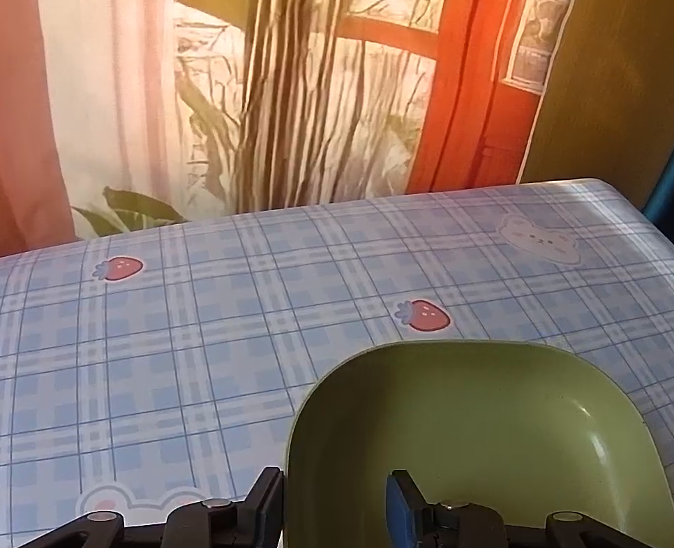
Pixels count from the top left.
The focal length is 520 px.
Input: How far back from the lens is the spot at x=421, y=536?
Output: The depth is 9.6 cm.
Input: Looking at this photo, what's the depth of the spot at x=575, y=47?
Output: I'd say 40.8 cm.
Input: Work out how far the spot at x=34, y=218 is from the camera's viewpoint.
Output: Roughly 38.7 cm.
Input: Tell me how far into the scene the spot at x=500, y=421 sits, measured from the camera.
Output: Roughly 18.3 cm.
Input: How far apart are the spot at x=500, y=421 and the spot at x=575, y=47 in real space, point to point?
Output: They're about 38.0 cm apart.
